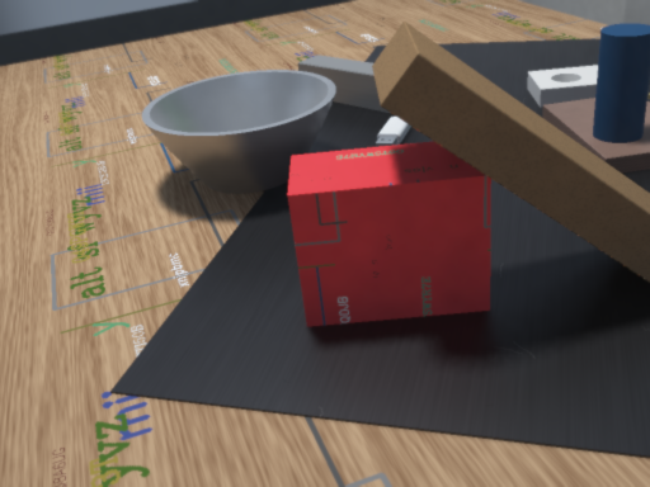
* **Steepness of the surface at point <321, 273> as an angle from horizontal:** 90°
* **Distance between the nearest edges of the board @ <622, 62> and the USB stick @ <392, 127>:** 9.3cm
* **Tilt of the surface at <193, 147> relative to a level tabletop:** 63°
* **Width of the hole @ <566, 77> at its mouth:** 2.2cm
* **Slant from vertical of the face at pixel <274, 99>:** 30°
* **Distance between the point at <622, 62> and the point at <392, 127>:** 15.7cm
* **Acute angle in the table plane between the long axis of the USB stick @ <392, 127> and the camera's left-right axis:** 70°
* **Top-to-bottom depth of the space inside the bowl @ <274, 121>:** 4.5cm
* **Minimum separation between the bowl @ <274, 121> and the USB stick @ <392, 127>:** 4.3cm
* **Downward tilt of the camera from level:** 29°
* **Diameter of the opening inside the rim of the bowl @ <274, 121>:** 11.6cm
